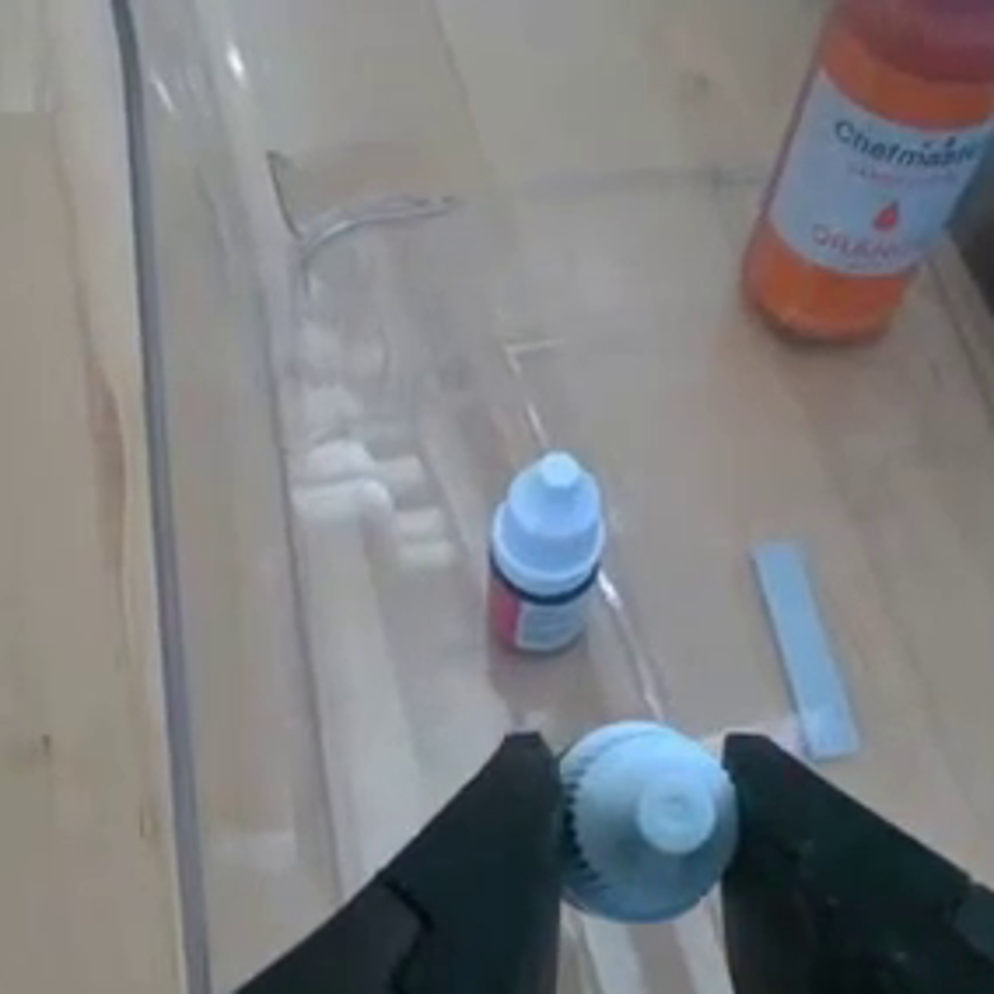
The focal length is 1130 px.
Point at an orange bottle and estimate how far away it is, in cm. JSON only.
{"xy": [901, 159], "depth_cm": 19.0}
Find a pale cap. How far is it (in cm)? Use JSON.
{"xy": [645, 817], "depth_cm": 9.4}
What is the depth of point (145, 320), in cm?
22.5
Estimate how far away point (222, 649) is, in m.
0.20
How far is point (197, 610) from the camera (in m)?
0.20
